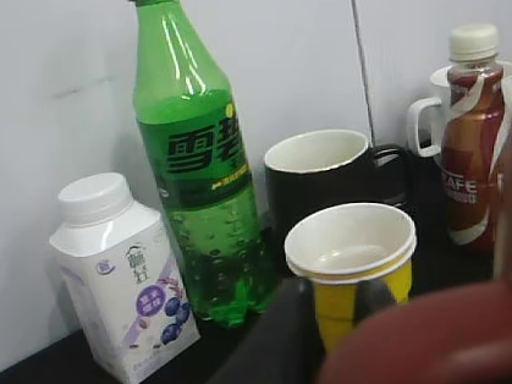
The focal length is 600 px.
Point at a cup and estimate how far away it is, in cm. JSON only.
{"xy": [352, 250], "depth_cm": 36.6}
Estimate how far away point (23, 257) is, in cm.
40.2
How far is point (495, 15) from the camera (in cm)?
71.6
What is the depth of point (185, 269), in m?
0.409
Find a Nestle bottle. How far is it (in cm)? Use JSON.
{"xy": [474, 136], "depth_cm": 41.2}
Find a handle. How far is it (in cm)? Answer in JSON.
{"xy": [414, 111], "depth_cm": 55.0}
